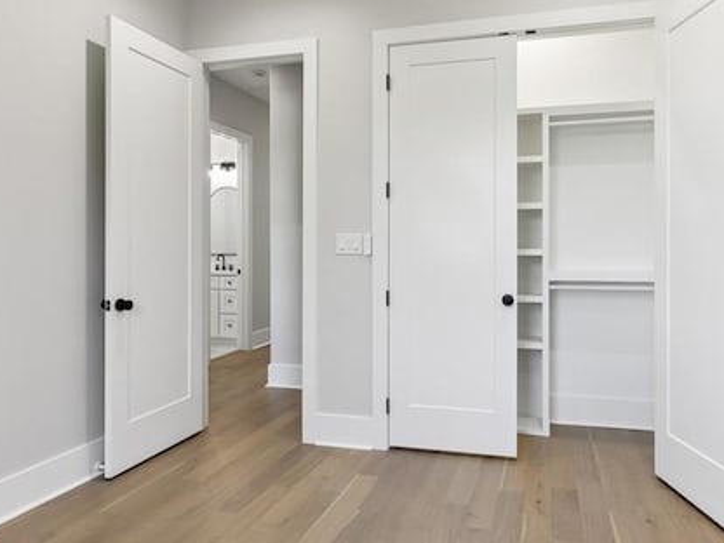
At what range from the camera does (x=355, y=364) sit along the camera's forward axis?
122 inches

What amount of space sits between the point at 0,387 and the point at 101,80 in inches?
60.2

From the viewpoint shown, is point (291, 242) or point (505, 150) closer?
point (505, 150)

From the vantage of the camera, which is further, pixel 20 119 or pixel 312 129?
pixel 312 129

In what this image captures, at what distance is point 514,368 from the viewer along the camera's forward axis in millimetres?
2787

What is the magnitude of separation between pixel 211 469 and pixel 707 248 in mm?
2570

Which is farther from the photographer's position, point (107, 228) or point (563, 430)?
point (563, 430)

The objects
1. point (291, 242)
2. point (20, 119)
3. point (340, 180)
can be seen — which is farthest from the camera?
point (291, 242)

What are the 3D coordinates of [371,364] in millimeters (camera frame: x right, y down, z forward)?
(64, 521, 3061)

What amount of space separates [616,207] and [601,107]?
0.64 metres

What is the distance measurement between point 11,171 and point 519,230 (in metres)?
2.66

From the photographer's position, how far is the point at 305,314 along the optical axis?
3.20 m

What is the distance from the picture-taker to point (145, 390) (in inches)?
117

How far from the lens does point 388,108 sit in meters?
2.95

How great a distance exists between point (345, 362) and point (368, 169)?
1113 mm

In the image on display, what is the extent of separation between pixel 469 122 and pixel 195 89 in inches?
65.7

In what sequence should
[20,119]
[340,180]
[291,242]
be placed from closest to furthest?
[20,119]
[340,180]
[291,242]

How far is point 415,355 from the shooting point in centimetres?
299

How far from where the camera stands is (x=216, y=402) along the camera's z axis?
162 inches

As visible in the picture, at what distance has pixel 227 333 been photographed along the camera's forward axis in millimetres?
6198

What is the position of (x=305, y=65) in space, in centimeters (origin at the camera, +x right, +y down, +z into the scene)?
(-32, -121, 312)

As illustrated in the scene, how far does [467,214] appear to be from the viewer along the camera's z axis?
2831mm

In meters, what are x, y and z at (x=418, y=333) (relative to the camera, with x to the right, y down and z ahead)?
(0.32, 0.34, 2.97)
